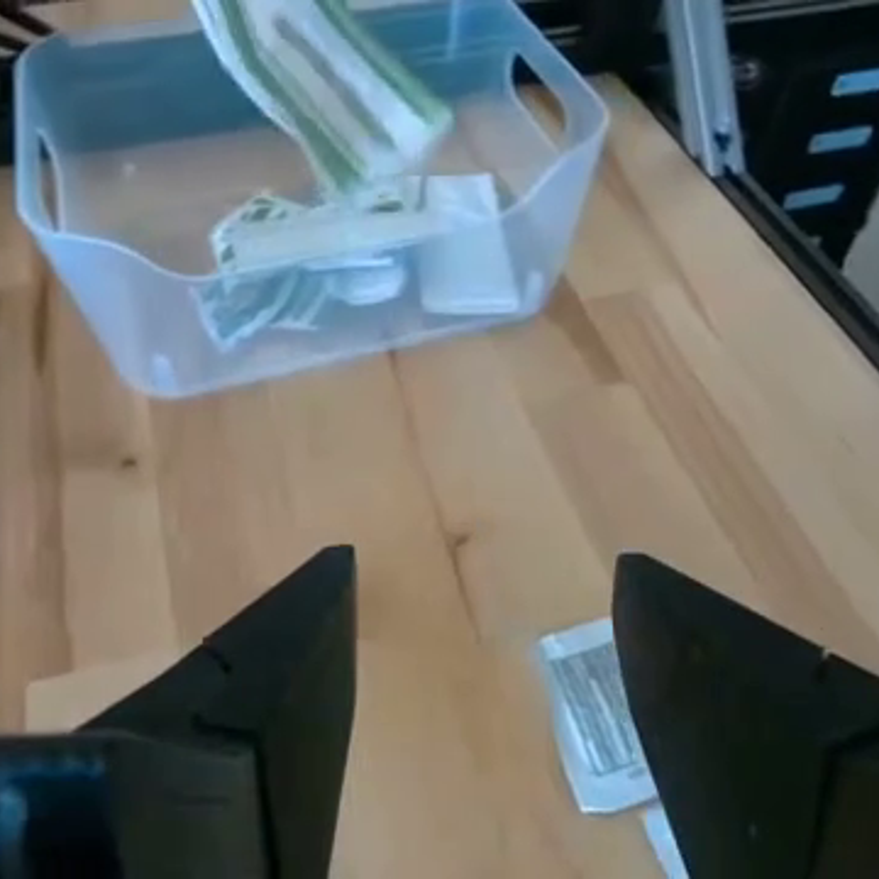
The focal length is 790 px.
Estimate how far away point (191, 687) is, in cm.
6.7
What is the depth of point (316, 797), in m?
0.081
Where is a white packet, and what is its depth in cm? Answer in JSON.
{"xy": [599, 753], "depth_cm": 21.6}
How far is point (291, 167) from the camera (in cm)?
38.4
